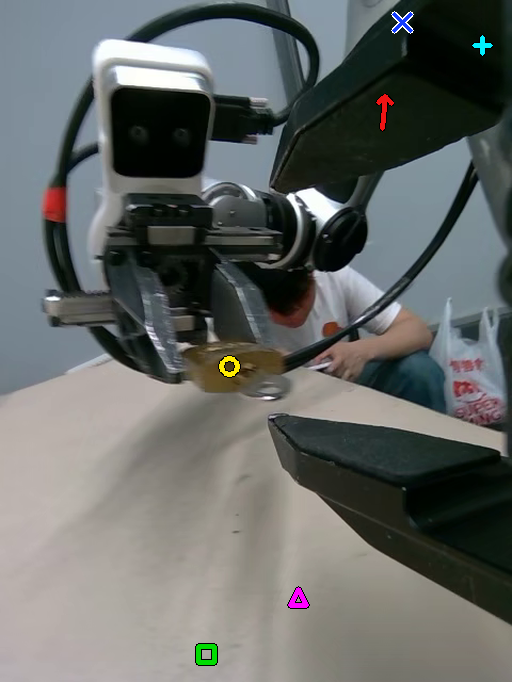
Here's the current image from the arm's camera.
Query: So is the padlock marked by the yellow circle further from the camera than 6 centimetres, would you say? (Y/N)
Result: Y
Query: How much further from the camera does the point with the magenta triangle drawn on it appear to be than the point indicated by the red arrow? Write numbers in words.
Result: Seven centimetres
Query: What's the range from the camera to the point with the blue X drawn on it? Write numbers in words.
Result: Six centimetres
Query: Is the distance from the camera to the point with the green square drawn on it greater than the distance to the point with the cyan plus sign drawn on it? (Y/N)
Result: Y
